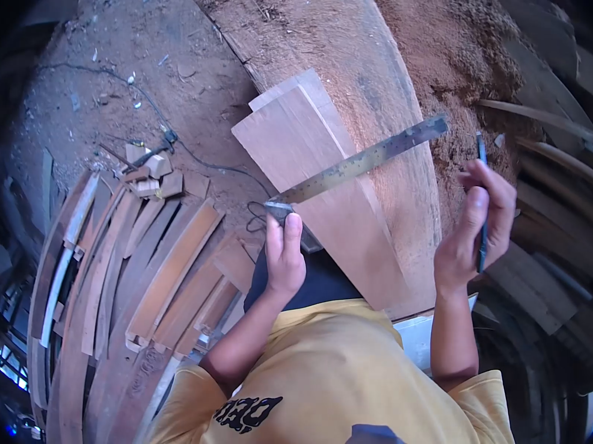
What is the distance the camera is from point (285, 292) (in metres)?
0.326

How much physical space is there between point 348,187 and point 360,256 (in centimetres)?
13.3

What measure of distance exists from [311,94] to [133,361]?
4.484 feet

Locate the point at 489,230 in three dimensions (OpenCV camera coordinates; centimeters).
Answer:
(18.7, 0.6, 16.3)

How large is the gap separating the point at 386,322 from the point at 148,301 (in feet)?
3.517

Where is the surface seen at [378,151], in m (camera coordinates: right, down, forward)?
(0.094, -0.082, 0.242)

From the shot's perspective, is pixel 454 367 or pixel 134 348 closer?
pixel 454 367

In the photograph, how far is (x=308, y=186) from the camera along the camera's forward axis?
0.278 metres

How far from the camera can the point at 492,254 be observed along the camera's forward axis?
16.1 cm

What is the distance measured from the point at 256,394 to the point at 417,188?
38.3 cm

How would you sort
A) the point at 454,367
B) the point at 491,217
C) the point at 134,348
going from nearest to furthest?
the point at 491,217 < the point at 454,367 < the point at 134,348

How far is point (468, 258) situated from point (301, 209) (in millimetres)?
211

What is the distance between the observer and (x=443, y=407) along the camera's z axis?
0.510ft

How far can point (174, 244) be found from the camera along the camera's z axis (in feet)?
3.516

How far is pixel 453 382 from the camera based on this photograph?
0.250 meters

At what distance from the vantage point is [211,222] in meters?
1.185

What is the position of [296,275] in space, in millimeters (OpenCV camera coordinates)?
(0, 75, 317)

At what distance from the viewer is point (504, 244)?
0.502 feet

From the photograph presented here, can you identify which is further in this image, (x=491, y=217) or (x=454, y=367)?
(x=454, y=367)

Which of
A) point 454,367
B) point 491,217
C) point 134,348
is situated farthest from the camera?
point 134,348

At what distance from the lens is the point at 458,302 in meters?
0.223

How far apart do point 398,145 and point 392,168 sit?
0.100 meters
